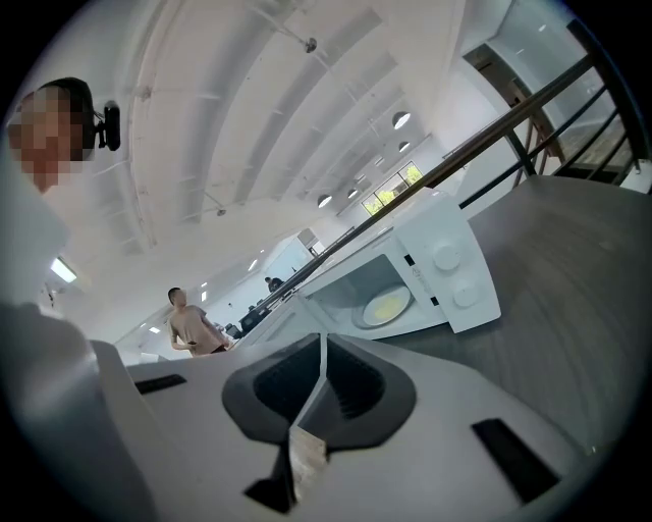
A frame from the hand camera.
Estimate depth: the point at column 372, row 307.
The camera is separated from the point at column 372, row 307 by 0.47 m.
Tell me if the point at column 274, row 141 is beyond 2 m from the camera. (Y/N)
Y
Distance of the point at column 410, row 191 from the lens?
Measured from the camera, the point at column 410, row 191 is 0.72 m away.
